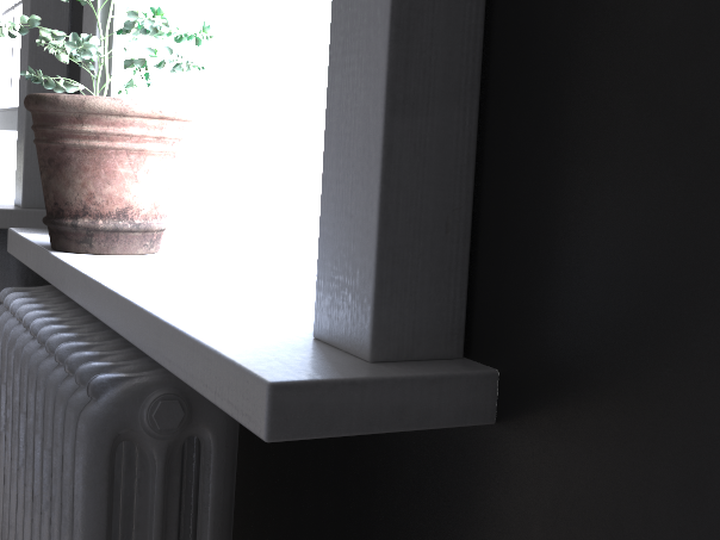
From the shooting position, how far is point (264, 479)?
2.01 m

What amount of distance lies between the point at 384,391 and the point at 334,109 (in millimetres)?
396

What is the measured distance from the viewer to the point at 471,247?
1.35 metres

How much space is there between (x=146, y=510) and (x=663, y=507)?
35.0 inches

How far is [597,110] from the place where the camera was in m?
1.11

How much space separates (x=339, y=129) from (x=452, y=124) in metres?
0.16

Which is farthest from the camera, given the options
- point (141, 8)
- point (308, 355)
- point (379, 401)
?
point (141, 8)

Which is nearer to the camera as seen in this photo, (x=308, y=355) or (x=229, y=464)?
(x=308, y=355)

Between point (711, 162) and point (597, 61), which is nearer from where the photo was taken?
point (711, 162)

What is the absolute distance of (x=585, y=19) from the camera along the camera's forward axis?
1130mm

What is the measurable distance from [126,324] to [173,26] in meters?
1.33

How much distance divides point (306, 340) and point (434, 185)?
287 millimetres

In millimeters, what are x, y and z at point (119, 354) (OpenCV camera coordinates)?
(-392, 138, 1775)

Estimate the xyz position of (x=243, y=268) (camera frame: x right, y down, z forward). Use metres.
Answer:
(-0.24, 0.00, 2.25)

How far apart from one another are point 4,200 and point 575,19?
3381 millimetres

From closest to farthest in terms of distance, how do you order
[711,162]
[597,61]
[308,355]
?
[711,162] < [597,61] < [308,355]

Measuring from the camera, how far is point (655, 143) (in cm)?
103

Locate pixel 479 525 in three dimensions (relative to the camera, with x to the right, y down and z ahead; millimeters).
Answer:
(150, 317, 1325)

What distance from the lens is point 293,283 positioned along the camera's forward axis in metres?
2.05

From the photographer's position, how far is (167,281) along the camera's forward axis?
6.45 feet

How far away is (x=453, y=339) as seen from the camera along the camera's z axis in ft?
4.40

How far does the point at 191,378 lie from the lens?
1411mm

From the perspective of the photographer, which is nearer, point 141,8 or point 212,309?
point 212,309
